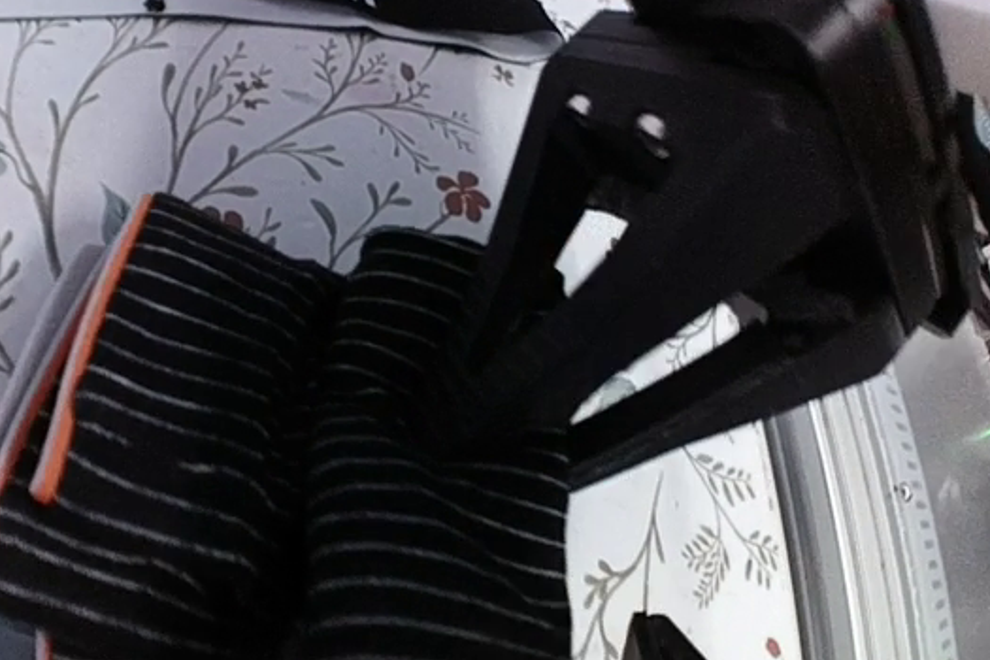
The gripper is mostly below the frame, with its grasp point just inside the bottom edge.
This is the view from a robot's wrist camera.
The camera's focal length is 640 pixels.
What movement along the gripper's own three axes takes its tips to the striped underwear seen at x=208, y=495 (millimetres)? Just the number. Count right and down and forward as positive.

-35, -34, -3

